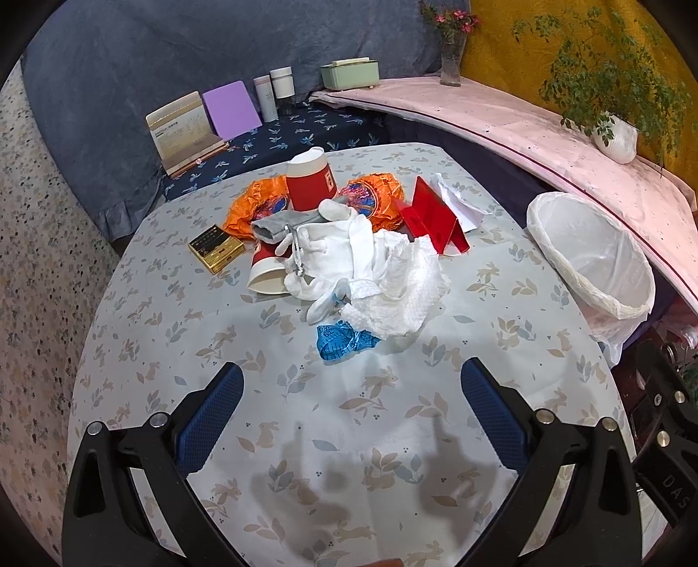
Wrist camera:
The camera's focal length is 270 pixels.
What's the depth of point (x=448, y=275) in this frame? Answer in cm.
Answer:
26.8
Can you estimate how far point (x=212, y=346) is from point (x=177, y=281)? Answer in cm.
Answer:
13.5
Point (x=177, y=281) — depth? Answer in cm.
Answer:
31.3
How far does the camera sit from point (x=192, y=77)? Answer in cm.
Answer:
60.1
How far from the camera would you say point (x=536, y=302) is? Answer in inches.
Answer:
9.1
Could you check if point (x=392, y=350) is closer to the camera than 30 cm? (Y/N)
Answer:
Y
